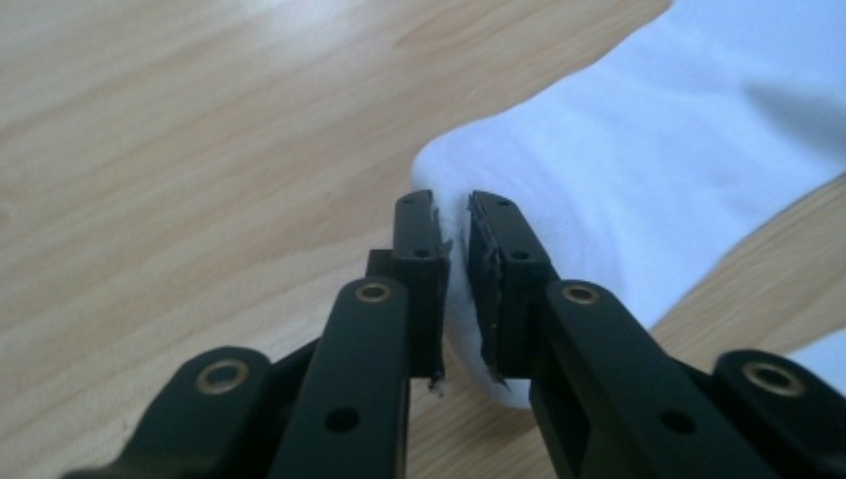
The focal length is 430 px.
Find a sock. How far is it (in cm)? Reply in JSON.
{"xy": [647, 168], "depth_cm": 14.4}
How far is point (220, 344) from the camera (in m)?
0.132
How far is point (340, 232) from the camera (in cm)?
14.5
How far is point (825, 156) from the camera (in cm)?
15.0
